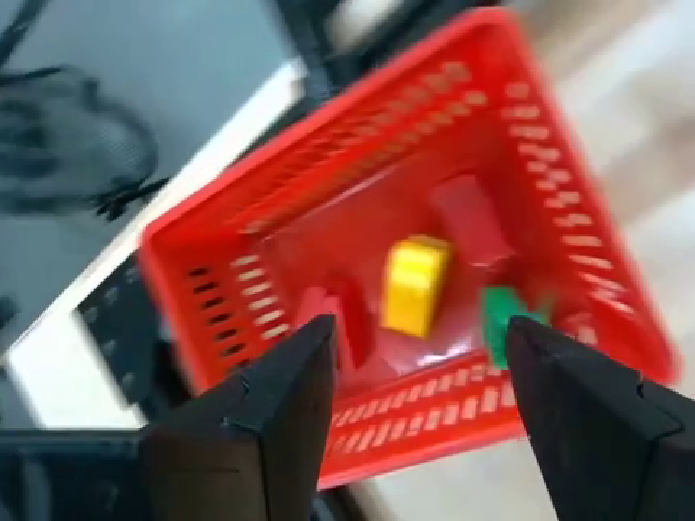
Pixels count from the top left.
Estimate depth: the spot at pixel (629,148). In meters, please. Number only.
0.160
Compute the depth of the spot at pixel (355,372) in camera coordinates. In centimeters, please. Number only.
20.3
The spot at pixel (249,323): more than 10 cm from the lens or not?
Yes.
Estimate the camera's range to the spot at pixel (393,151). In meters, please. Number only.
0.184
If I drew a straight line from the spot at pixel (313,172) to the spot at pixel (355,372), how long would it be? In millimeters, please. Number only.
87
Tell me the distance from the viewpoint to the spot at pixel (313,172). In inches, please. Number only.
7.1
